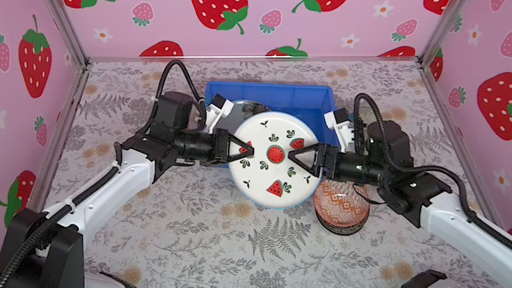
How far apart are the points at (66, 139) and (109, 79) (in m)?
0.241
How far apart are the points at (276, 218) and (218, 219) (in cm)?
14.4
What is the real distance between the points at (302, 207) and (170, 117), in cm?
45.5
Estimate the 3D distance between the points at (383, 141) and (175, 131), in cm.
36.3
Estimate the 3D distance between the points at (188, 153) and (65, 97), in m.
0.687
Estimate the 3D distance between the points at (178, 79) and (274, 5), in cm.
38.8
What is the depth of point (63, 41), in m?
1.175
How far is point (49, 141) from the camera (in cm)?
107.4
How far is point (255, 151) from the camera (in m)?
0.774
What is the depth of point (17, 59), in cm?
92.3
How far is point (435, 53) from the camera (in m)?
1.235
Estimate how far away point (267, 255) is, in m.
0.841
